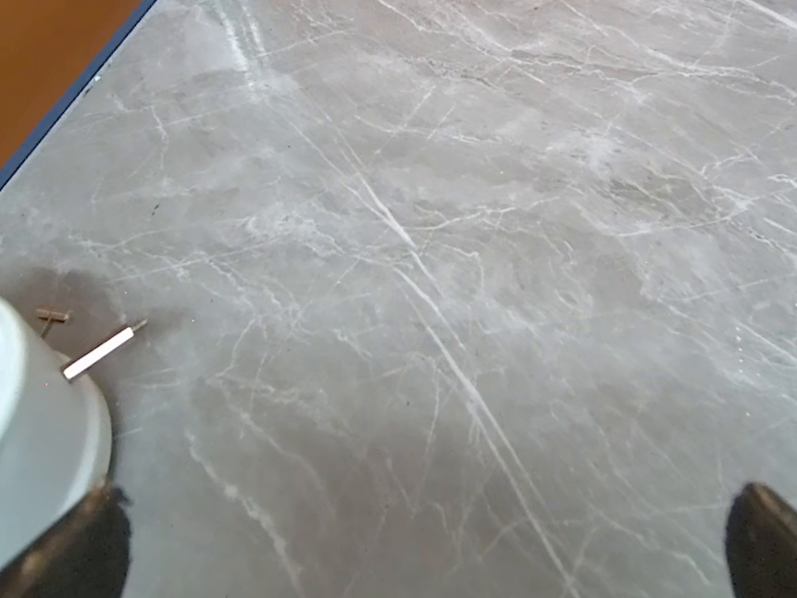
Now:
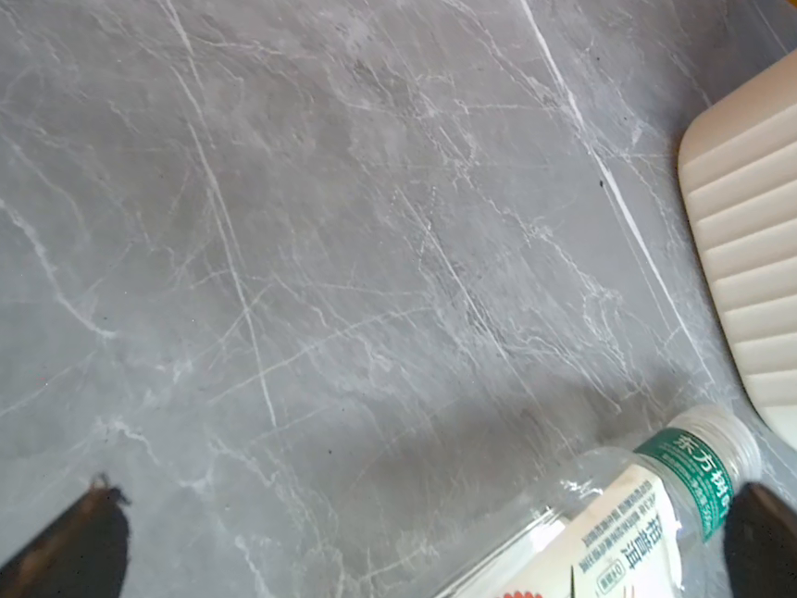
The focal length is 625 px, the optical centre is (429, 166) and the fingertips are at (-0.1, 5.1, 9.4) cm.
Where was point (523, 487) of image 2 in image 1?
out of view
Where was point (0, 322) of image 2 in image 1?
out of view
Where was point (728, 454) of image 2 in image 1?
out of view
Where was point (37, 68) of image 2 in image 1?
[259, 319]
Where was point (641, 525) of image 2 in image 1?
out of view
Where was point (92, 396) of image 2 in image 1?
out of view
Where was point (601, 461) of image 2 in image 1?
out of view
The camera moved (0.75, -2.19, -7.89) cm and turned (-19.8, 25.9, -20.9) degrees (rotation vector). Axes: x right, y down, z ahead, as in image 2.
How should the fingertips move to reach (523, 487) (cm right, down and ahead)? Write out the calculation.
In image 1: out of view, so can't triangulate
Estimated depth ≈ 27.2 cm
Right of the camera ≈ 4.1 cm
Down from the camera ≈ 13.1 cm
From the fingertips = (right, down, depth) - fingertips = (4.1, 13.1, 27.2) - (-0.1, 5.1, 9.4) = (4.2, 8.0, 17.8) cm
Would the fingertips close on that exact spot? no
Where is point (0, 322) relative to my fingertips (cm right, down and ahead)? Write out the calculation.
In image 1: out of view, so can't triangulate
Estimated depth ≈ 21.0 cm
Right of the camera ≈ -14.4 cm
Down from the camera ≈ 4.9 cm
From the fingertips = (right, down, depth) - fingertips = (-14.4, 4.9, 21.0) - (-0.1, 5.1, 9.4) = (-14.3, -0.2, 11.6) cm
Would the fingertips close on that exact spot? no
